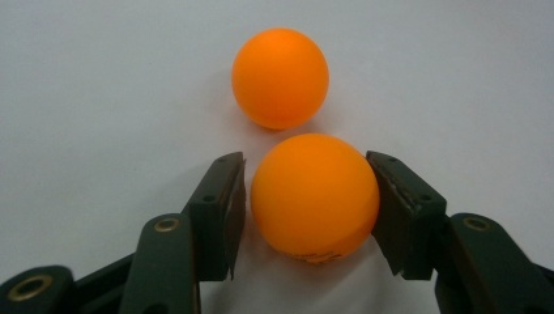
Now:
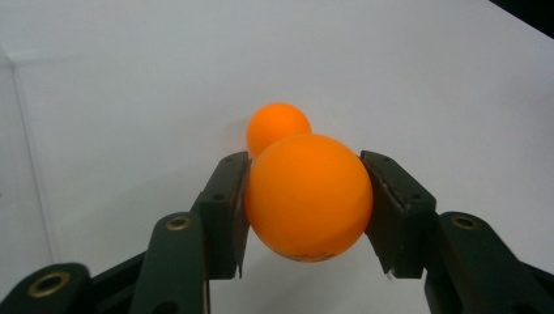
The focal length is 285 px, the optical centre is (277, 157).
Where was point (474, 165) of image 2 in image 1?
out of view
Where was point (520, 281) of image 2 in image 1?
on the gripper
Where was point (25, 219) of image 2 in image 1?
out of view
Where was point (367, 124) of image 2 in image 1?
[407, 70]
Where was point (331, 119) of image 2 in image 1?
[355, 65]
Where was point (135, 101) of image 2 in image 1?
[91, 52]
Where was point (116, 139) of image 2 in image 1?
[61, 99]
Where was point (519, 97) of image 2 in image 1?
out of view
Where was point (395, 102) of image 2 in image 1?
[442, 41]
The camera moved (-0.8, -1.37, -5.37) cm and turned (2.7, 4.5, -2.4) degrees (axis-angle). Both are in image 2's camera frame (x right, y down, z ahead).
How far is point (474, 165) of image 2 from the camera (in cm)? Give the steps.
Match in image 1: out of view, so can't triangulate
Depth by eye ≈ 21.9 cm
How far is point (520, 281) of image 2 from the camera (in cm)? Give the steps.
Match in image 1: it moves with the camera, so can't triangulate
Depth by eye ≈ 4.9 cm
